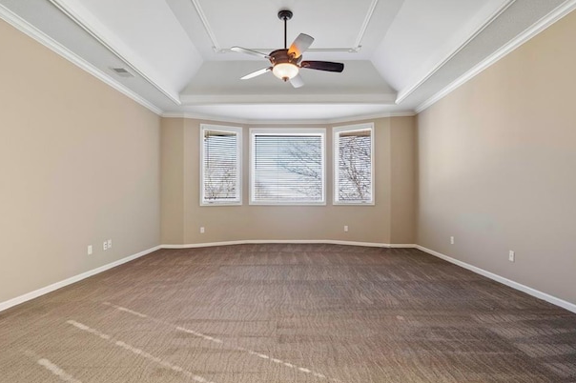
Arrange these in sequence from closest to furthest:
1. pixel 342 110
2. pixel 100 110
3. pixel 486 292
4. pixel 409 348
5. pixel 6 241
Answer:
1. pixel 409 348
2. pixel 6 241
3. pixel 486 292
4. pixel 100 110
5. pixel 342 110

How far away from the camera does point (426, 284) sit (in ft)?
11.8

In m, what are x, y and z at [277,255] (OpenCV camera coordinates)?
(-0.18, 1.14, 5.24)

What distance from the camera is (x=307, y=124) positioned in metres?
6.62

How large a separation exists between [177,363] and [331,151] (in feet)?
17.6

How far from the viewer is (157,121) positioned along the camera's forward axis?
5851mm

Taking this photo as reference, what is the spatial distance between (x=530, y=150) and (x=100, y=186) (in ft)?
17.6

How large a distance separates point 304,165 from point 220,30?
3.36m

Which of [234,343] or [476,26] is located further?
[476,26]

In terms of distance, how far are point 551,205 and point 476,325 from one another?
1511 millimetres

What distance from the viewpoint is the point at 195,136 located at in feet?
20.1

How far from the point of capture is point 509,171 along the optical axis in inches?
137

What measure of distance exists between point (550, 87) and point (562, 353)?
247 cm

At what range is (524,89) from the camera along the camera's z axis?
326 centimetres

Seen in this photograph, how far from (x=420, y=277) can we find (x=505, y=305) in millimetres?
1072

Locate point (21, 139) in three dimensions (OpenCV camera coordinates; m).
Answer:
(-2.67, -0.52, 2.92)

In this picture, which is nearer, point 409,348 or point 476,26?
point 409,348

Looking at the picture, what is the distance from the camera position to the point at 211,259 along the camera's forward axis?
196 inches

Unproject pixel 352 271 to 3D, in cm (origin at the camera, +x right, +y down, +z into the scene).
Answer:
(93, 115, 426)

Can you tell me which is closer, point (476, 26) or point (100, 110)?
point (476, 26)

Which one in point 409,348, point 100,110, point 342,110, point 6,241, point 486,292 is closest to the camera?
point 409,348

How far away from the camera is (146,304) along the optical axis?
295 cm

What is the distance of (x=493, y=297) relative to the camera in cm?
312
